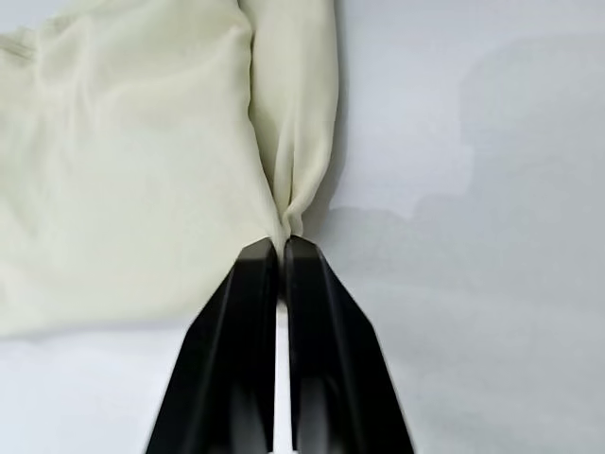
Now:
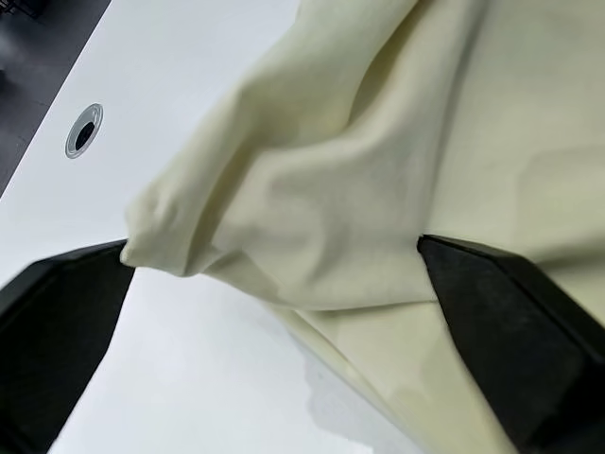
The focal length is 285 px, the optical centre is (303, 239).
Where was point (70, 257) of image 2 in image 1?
on the gripper
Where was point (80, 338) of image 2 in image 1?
on the gripper
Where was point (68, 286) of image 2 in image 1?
on the gripper
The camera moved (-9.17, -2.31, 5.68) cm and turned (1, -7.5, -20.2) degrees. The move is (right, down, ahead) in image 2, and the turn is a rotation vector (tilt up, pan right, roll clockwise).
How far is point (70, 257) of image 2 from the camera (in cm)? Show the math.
Same point in image 1: it moves with the camera, so can't triangulate
Depth by eye ≈ 6.8 cm
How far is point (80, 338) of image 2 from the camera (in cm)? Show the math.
Same point in image 1: it moves with the camera, so can't triangulate
Depth by eye ≈ 7.0 cm
